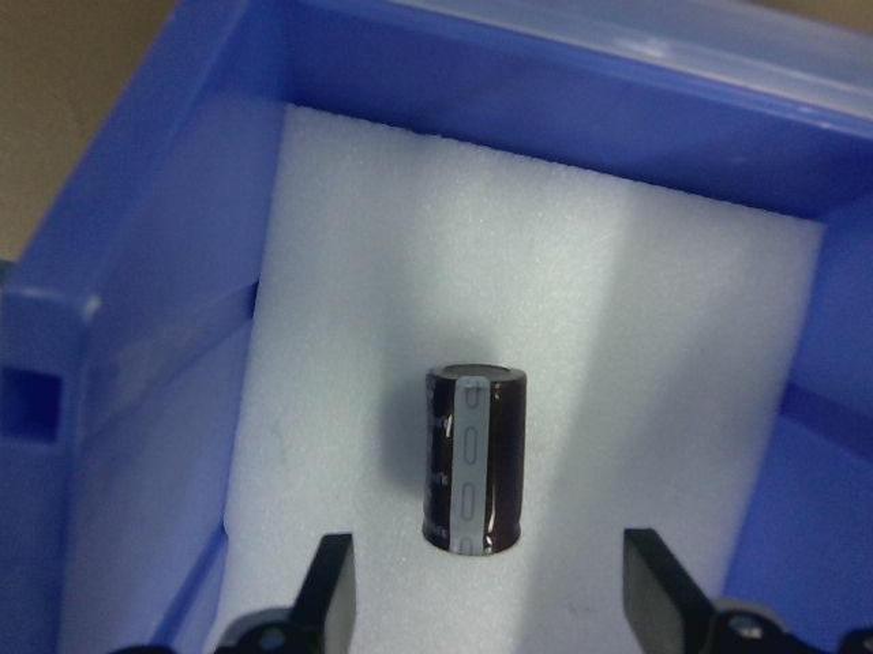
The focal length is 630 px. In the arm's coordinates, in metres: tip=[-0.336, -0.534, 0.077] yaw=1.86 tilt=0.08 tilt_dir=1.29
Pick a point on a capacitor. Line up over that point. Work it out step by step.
Capacitor: pixel (474, 483)
Spot straight below the gripper: (473, 510)
Gap right in the image ≈ 0.001 m
Gap up in the image ≈ 0.009 m
Image right, in the arm's axes = (cos(yaw), sin(yaw)) = (cos(1.86), sin(1.86)) = (-0.285, 0.958)
Image up, in the arm's axes = (-sin(yaw), cos(yaw)) = (-0.958, -0.285)
Move = gap right × image right + gap up × image up = 0.001 × (-0.285, 0.958) + 0.009 × (-0.958, -0.285) = (-0.009, -0.002) m
Goal = tip + move = (-0.336, -0.534) + (-0.009, -0.002) = (-0.345, -0.536) m
Length of the move = √((-0.009)² + (-0.002)²) = 0.009 m
Lined up before moving (within 0.02 m)? 0.009 < 0.02, so yes
